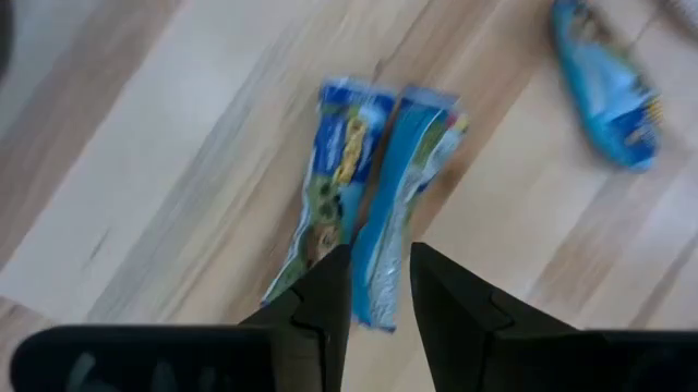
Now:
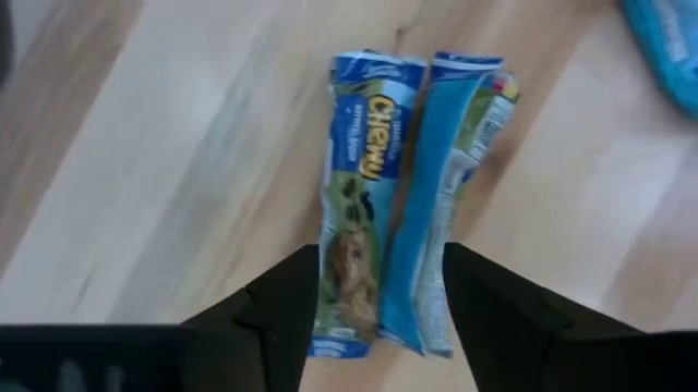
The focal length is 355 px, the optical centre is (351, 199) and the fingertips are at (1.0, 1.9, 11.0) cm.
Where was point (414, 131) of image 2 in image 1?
[382, 149]
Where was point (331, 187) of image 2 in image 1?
[310, 188]
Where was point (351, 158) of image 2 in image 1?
[329, 165]
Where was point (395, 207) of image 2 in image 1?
[361, 208]
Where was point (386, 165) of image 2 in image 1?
[355, 175]
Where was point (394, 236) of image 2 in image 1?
[358, 231]
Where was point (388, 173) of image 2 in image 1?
[358, 181]
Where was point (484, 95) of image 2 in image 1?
[439, 126]
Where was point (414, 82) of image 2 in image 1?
[385, 110]
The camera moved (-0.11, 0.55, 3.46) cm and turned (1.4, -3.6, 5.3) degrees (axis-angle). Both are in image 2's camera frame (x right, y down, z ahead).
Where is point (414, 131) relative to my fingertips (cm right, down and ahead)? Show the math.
Match in image 1: (382, 149)
Lens distortion: small
With the camera's turn undone = (382, 149) rotated by (-1.4, 3.6, -5.3) degrees = (400, 154)
Disparity in y = 154 − 131 = 23 px
Pixels from centre = 154 − 199 = -45 px
Depth = (focal length × move down − pixels from centre × move ahead) / disparity = (355 × 0.55 − (-45) × 3.46) / 23 = (195.25 − (-155.7)) / 23 = 350.95 / 23 = 15.3 cm
Right of the camera = (x − centre x) × depth / focal length = (414 − 351) × 15.3 / 355 = 2.7 cm
Down from the camera = (y − centre y) × depth / focal length = (131 − 199) × 15.3 / 355 = -2.9 cm
From the fingertips = (right, down, depth) − fingertips = (2.7, -2.9, 15.3) − (1.0, 1.9, 11.0) = (1.7, -4.8, 4.3) cm
Is that point where the fingertips would close? no
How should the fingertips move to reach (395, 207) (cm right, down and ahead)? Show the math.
Match in image 1: (361, 208)
Lens distortion: small
With the camera's turn undone = (361, 208) rotated by (-1.4, 3.6, -5.3) degrees = (385, 215)
Disparity in x = 385 − 395 = -10 px
Pixels from centre = 385 − 351 = 34 px
Depth = (focal length × move right − pixels from centre × move ahead) / disparity = (355 × (-0.11) − 34 × 3.46) / (-10) = (-39.05 − 117.64) / (-10) = -156.69 / (-10) = 15.7 cm
Right of the camera = (x − centre x) × depth / focal length = (395 − 351) × 15.7 / 355 = 1.9 cm
Down from the camera = (y − centre y) × depth / focal length = (207 − 199) × 15.7 / 355 = 0.4 cm
From the fingertips = (right, down, depth) − fingertips = (1.9, 0.4, 15.7) − (1.0, 1.9, 11.0) = (0.9, -1.5, 4.7) cm
Is that point where the fingertips would close? no
